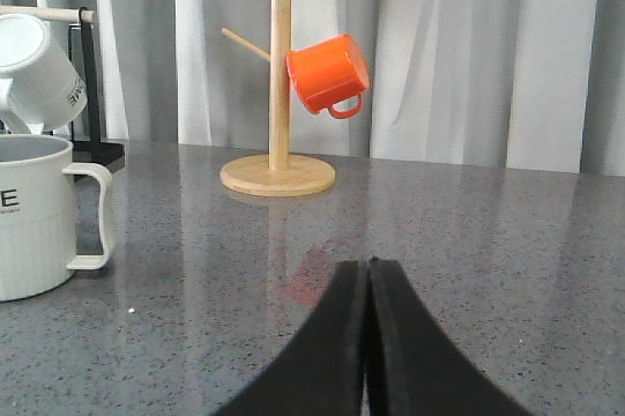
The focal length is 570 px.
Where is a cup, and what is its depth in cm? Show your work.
Pixel: (39, 258)
Edges: (57, 138), (57, 284)
Apparent span = 284 − 138 = 146 px
Real span ≈ 10.5 cm
Depth = focal length × real span / apparent span = 570 × 10.5 / 146 = 41.0 cm
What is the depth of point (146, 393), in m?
0.30
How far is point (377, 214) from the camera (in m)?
0.57
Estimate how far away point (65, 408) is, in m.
0.29
